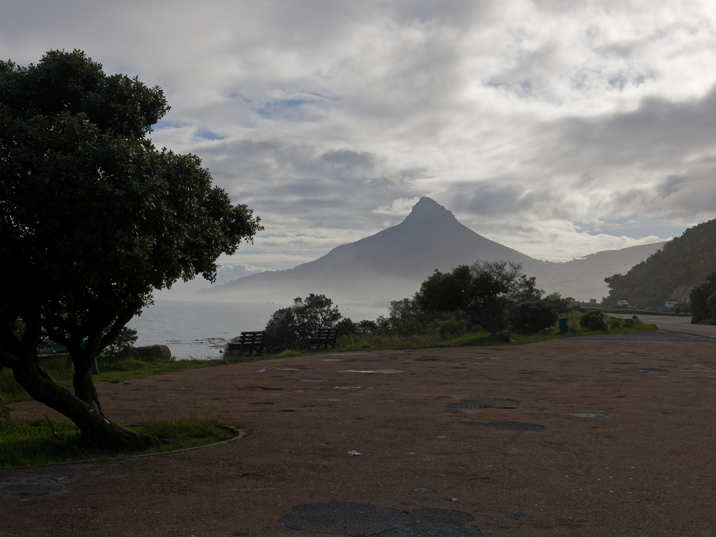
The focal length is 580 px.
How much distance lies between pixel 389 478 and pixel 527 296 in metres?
54.1

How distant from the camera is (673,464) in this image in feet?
21.6

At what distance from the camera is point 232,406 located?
1102cm

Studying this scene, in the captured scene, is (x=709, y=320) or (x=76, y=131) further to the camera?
(x=709, y=320)

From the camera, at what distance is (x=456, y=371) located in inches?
680

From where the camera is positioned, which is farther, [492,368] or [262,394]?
[492,368]

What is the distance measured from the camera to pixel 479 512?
16.6 ft

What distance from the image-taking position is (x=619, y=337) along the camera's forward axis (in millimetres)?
32018

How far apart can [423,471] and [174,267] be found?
3.65m

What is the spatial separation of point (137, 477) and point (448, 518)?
11.0 feet

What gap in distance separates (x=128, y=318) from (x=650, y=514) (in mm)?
6909

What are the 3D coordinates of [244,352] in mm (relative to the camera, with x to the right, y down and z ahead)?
(-4845, 3579, 24623)

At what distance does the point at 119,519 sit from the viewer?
484 cm

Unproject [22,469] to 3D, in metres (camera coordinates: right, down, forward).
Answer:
(-3.79, 2.27, 6.51)

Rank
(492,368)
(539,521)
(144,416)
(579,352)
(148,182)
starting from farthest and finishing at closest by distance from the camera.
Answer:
(579,352), (492,368), (144,416), (148,182), (539,521)

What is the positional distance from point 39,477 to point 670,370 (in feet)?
53.3

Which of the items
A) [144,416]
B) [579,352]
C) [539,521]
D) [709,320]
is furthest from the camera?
[709,320]

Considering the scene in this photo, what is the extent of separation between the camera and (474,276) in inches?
1354

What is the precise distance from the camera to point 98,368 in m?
17.6

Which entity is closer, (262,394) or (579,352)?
(262,394)

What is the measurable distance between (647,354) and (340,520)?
20323 millimetres

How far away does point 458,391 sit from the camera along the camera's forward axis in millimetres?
12984

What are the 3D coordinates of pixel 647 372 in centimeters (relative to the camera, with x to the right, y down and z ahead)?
(802, 289, 1603)
